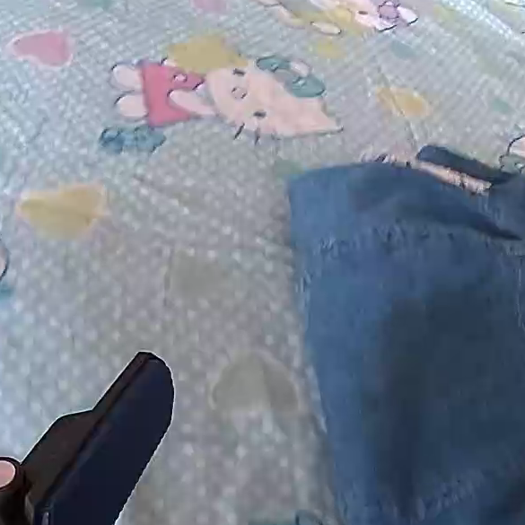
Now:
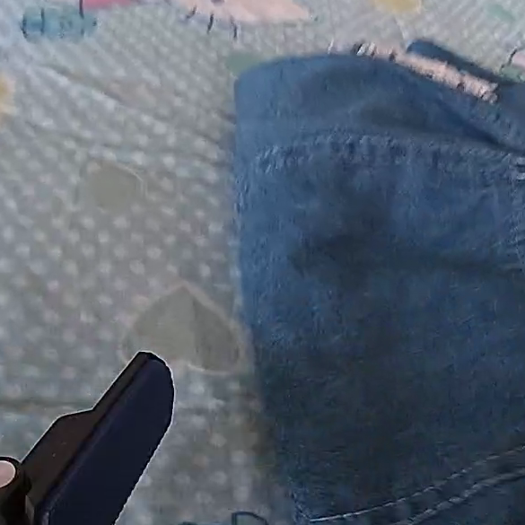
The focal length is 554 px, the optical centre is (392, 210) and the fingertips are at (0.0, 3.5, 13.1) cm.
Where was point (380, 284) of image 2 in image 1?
[411, 339]
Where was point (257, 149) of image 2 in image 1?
[317, 240]
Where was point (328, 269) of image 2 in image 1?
[375, 328]
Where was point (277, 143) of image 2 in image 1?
[332, 234]
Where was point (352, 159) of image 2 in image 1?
[390, 243]
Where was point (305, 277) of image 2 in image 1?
[359, 335]
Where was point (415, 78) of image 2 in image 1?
[427, 180]
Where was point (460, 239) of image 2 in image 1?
[473, 299]
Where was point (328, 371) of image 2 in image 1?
[369, 406]
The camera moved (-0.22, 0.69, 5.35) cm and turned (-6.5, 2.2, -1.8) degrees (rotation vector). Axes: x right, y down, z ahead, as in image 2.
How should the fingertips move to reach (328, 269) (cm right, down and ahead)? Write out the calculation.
Same point in image 1: (375, 328)
Lens distortion: too large to triangulate
Depth ≈ 13.2 cm
Right of the camera = (x - centre x) · depth / focal length = (328 - 392) · 13.2 / 554 = -1.5 cm
Down from the camera = (y - centre y) · depth / focal length = (269 - 210) · 13.2 / 554 = 1.4 cm
From the fingertips = (right, down, depth) - fingertips = (-1.5, 1.4, 13.2) - (0.0, 3.5, 13.1) = (-1.5, -2.1, 0.1) cm
Between the fingers? no
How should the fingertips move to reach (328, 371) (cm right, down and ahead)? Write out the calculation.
Same point in image 1: (369, 406)
Lens distortion: too large to triangulate
Depth ≈ 12.0 cm
Right of the camera = (x - centre x) · depth / focal length = (328 - 392) · 12.0 / 554 = -1.4 cm
Down from the camera = (y - centre y) · depth / focal length = (371 - 210) · 12.0 / 554 = 3.5 cm
From the fingertips = (right, down, depth) - fingertips = (-1.4, 3.5, 12.0) - (0.0, 3.5, 13.1) = (-1.4, 0.0, -1.1) cm
Between the fingers? yes
